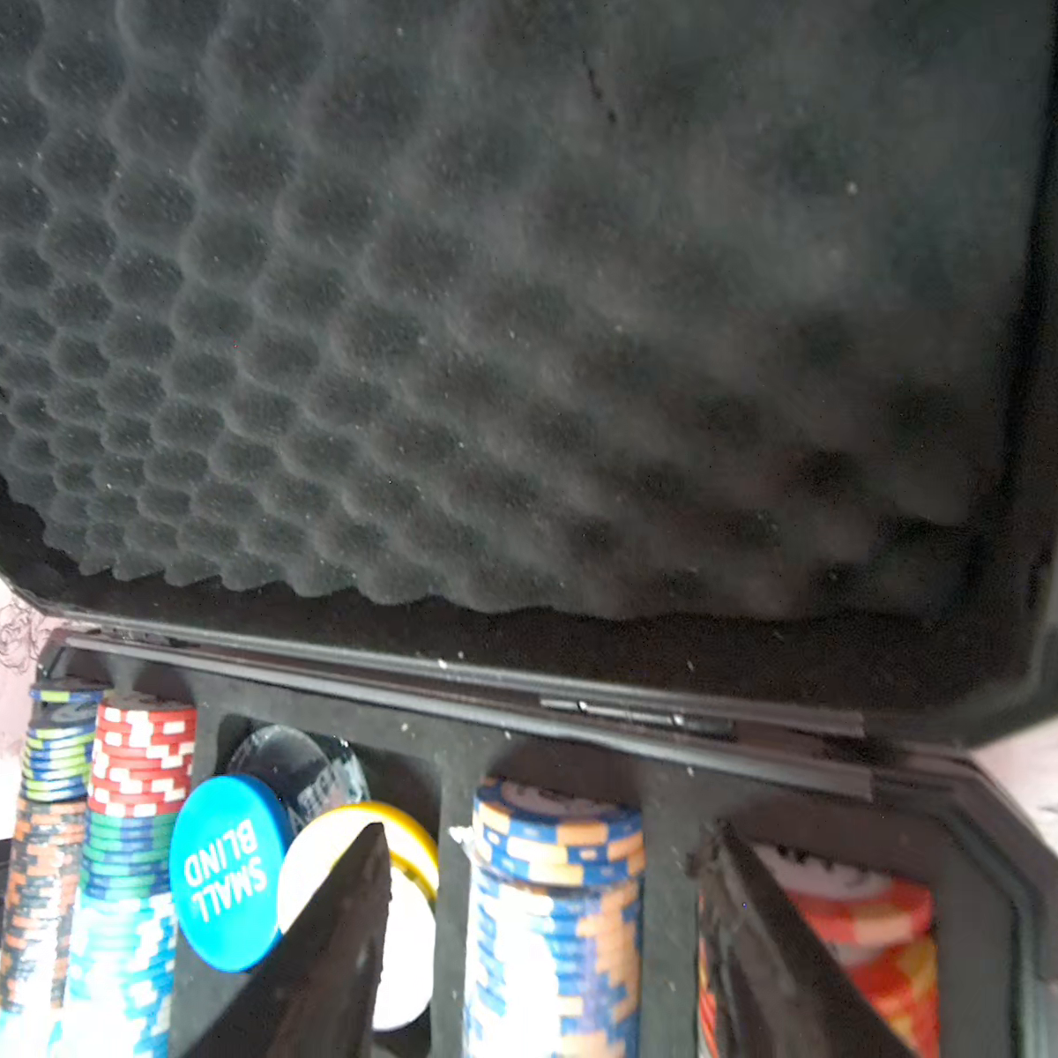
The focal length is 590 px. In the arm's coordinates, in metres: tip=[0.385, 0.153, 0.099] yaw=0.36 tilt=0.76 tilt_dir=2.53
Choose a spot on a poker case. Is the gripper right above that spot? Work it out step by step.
Poker case: at (796, 725)
Where the gripper would land: (619, 804)
Offset right in the image ≈ 0.035 m
Offset up in the image ≈ 0.018 m
Image right, in the arm's axes = (cos(yaw), sin(yaw)) = (cos(0.36), sin(0.36)) = (0.936, 0.352)
Image up, in the arm's axes = (-sin(yaw), cos(yaw)) = (-0.352, 0.936)
Move = offset right * image right + offset up * image up = 0.035 * (0.936, 0.352) + 0.018 * (-0.352, 0.936) = (0.026, 0.029) m
Target = tip + move = (0.385, 0.153) + (0.026, 0.029) = (0.411, 0.182) m
Distance to move = sqrt(0.026^2 + 0.029^2) = 0.039 m
Lined up (within 0.02 m)? 0.039 >= 0.02, so no
